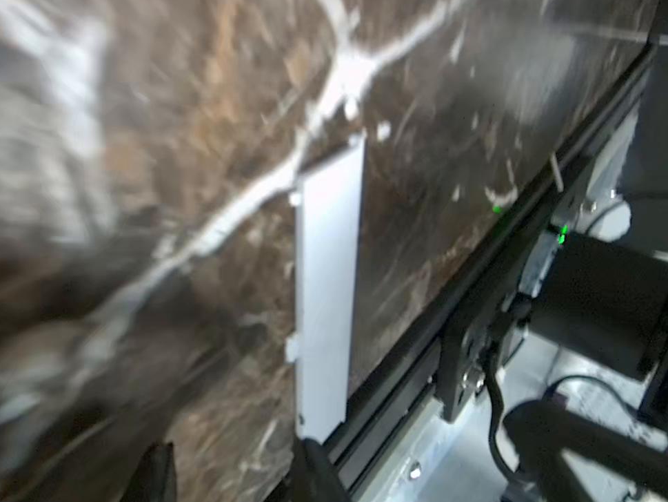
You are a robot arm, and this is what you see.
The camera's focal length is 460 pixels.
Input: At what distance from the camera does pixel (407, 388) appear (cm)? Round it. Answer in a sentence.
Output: Judging by eye, pixel (407, 388) is 23 centimetres from the camera.
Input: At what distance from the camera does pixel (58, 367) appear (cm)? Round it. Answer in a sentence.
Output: Judging by eye, pixel (58, 367) is 7 centimetres from the camera.
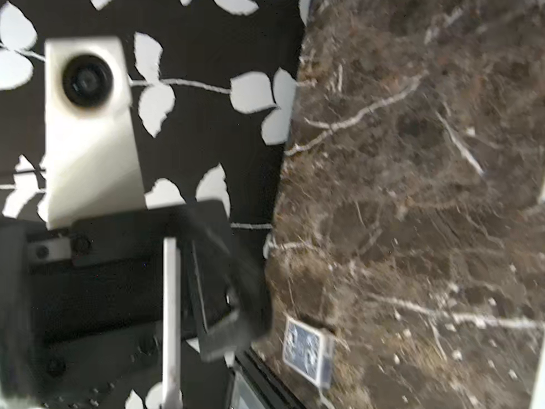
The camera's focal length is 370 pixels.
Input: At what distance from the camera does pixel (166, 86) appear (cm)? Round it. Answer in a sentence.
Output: Judging by eye, pixel (166, 86) is 67 centimetres from the camera.
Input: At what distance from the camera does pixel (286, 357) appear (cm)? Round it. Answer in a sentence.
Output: Judging by eye, pixel (286, 357) is 59 centimetres from the camera.
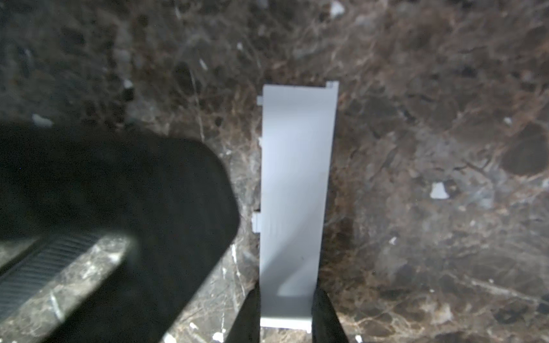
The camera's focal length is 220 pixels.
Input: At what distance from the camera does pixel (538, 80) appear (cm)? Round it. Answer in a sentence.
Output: Judging by eye, pixel (538, 80) is 6 centimetres from the camera.
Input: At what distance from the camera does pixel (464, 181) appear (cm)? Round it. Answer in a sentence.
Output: Judging by eye, pixel (464, 181) is 7 centimetres from the camera.
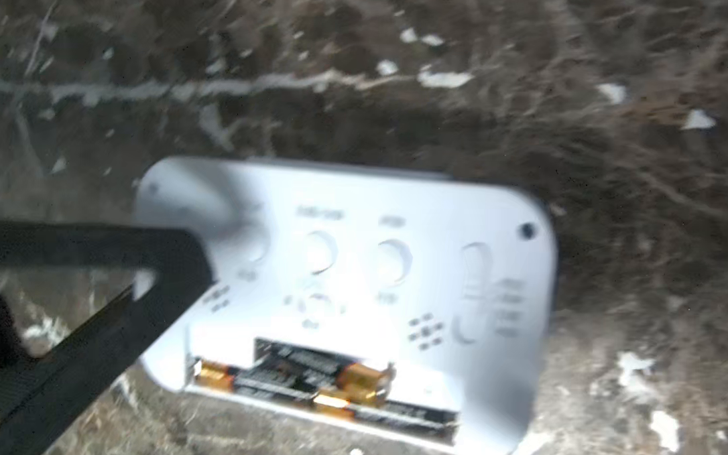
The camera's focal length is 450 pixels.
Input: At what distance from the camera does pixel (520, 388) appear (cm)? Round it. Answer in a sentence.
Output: Judging by eye, pixel (520, 388) is 12 centimetres from the camera.
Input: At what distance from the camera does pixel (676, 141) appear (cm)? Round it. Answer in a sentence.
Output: Judging by eye, pixel (676, 141) is 14 centimetres from the camera.
